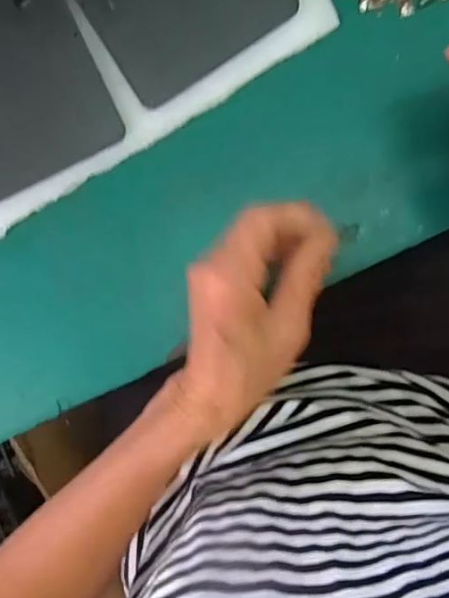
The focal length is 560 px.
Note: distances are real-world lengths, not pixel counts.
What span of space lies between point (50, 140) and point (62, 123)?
13mm

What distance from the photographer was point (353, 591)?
9.88 inches

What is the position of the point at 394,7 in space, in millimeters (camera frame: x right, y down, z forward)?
(102, -176, 341)

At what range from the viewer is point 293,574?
26.4cm

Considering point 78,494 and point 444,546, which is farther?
point 78,494

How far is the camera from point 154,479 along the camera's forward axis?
312 millimetres

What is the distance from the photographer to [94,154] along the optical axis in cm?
35.3

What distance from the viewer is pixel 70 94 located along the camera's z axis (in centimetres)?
34.7

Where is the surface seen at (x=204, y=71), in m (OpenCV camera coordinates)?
(-0.012, -0.140, 0.347)

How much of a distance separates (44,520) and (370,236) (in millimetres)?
260

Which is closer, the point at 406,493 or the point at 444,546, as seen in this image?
the point at 444,546

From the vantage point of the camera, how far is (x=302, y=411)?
0.398 m

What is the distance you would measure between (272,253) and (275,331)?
4.0cm

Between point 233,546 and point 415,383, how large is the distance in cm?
22.9

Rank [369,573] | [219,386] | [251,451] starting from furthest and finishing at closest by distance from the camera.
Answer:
1. [251,451]
2. [219,386]
3. [369,573]

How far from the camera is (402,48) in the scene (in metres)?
0.344

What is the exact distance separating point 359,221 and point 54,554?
266mm

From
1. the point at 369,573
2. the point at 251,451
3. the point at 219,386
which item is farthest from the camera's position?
the point at 251,451

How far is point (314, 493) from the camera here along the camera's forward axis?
326mm

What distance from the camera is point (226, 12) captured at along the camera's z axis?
0.341 metres

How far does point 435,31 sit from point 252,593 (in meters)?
0.325

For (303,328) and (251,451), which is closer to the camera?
(303,328)

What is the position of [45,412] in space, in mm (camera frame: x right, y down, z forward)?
(-118, 75, 370)
